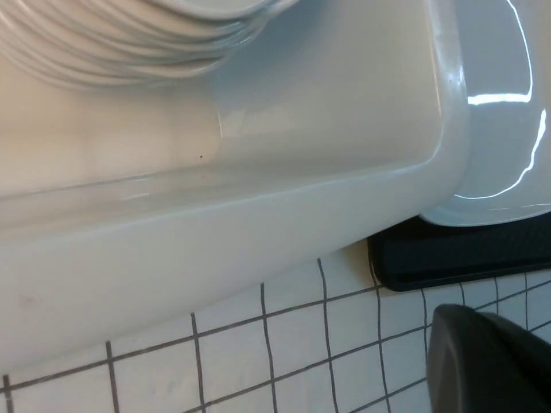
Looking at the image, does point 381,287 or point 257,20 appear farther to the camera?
point 381,287

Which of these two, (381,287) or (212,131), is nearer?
(212,131)

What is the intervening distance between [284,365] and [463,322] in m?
0.23

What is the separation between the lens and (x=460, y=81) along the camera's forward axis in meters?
0.20

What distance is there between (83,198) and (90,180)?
0.055 feet

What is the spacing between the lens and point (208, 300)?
14.1 centimetres

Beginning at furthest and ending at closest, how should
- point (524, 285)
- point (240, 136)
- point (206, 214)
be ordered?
point (524, 285) > point (240, 136) > point (206, 214)

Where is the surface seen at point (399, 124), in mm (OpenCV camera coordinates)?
(49, -33, 208)

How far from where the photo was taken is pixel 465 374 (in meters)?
0.09

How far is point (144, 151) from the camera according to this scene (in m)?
0.28

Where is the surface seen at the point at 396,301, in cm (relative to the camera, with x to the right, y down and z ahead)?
(8.9, 7.0, 38.2)

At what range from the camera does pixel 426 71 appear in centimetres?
19.7

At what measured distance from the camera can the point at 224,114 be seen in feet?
0.99

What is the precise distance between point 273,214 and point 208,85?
170 mm

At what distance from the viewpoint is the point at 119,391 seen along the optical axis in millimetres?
266

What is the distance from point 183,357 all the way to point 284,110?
0.14 metres

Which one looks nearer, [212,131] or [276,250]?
[276,250]

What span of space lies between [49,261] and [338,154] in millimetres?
145

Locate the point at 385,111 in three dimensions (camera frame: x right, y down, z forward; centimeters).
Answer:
(4.5, -3.9, 21.2)

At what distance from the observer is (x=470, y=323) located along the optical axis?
0.11 meters

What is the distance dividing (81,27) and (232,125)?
0.452 ft

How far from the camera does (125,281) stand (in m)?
0.13

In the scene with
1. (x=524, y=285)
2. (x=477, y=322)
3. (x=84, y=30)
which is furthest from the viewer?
(x=524, y=285)
